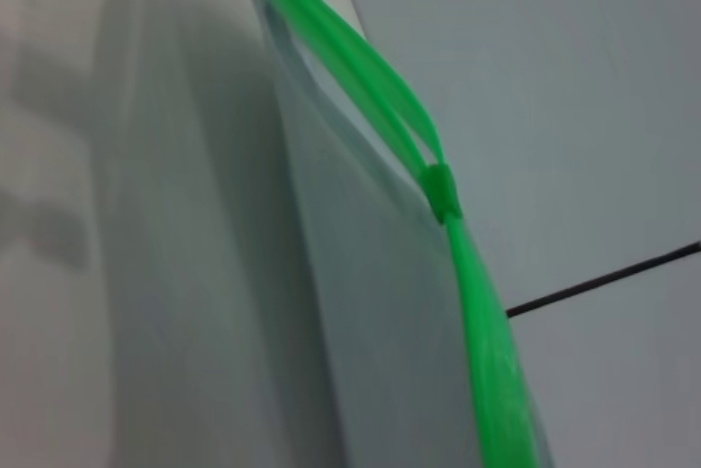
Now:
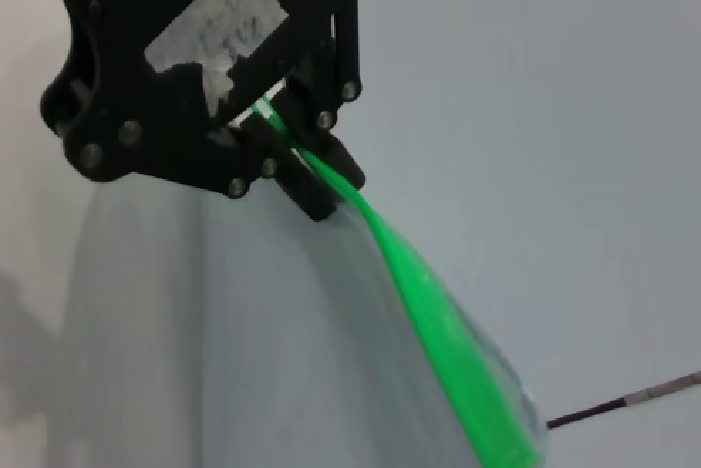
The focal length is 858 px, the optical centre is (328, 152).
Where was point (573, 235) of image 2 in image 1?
[646, 78]
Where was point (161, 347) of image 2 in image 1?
[219, 193]
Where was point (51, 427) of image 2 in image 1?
[114, 262]
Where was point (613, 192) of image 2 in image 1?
[691, 29]
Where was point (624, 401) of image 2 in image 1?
[700, 246]
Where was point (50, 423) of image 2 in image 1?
[113, 258]
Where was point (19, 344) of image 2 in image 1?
[76, 181]
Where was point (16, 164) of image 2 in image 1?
[61, 3]
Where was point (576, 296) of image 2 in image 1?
[649, 141]
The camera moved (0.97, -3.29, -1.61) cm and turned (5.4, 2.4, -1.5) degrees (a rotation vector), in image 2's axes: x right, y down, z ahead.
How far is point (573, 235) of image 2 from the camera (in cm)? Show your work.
In image 1: (646, 78)
Lens distortion: small
With the camera's turn undone = (646, 78) rotated by (-5.4, -2.4, 1.5) degrees = (606, 167)
Disparity in y = 167 - 235 = -68 px
Pixels from centre = 167 - 152 = 15 px
Depth = (focal length * move down - pixels from centre * move ahead) / disparity = (858 * (-3.29) - 15 * (-1.61)) / (-68) = (-2822.82 - (-24.15)) / (-68) = -2798.67 / (-68) = 41.2 cm
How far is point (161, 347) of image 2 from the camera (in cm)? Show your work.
In image 1: (219, 193)
Lens distortion: small
With the camera's turn undone = (219, 193) rotated by (-5.4, -2.4, 1.5) degrees = (179, 272)
Disparity in y = 272 - 347 = -75 px
Pixels from centre = 272 - 152 = 120 px
Depth = (focal length * move down - pixels from centre * move ahead) / disparity = (858 * (-3.29) - 120 * (-1.61)) / (-75) = (-2822.82 - (-193.2)) / (-75) = -2629.62 / (-75) = 35.1 cm
